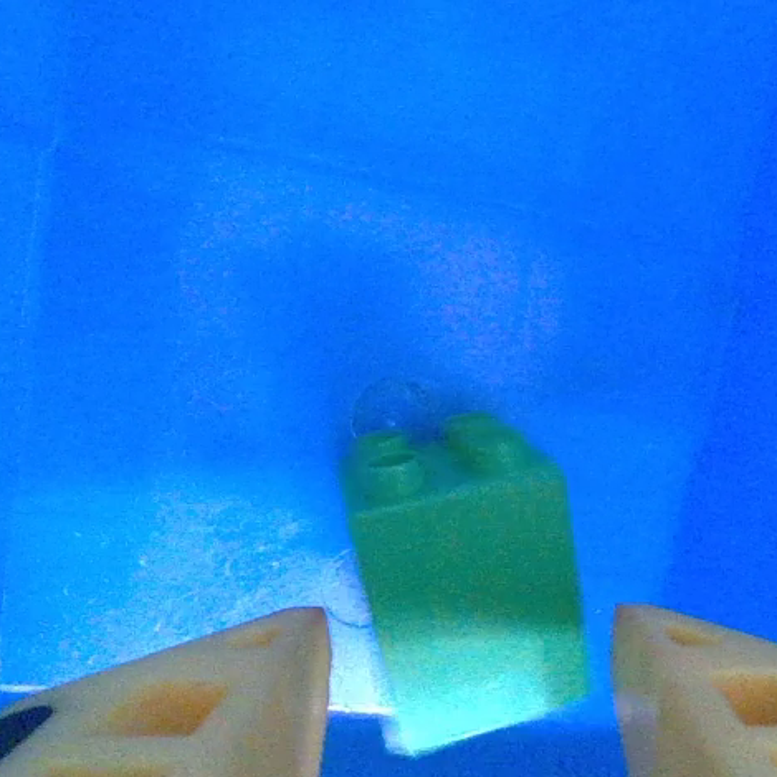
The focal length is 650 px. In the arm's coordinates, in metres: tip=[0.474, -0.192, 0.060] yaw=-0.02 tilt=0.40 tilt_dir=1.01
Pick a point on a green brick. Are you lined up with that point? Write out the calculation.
Green brick: at (460, 579)
Where the gripper would land: (467, 639)
Gap right in the picture ≈ -0.001 m
Gap up in the picture ≈ 0.009 m
Picture right, in the arm's axes = (cos(yaw), sin(yaw)) = (cos(-0.02), sin(-0.02)) = (1.000, -0.020)
Picture up, in the arm's axes = (-sin(yaw), cos(yaw)) = (0.020, 1.000)
Move = gap right × picture right + gap up × picture up = -0.001 × (1.000, -0.020) + 0.009 × (0.020, 1.000) = (-0.001, 0.009) m
Target = tip + move = (0.474, -0.192) + (-0.001, 0.009) = (0.473, -0.183) m
Length of the move = √((-0.001)² + 0.009²) = 0.009 m
Lined up (within 0.02 m)? 0.009 < 0.02, so yes
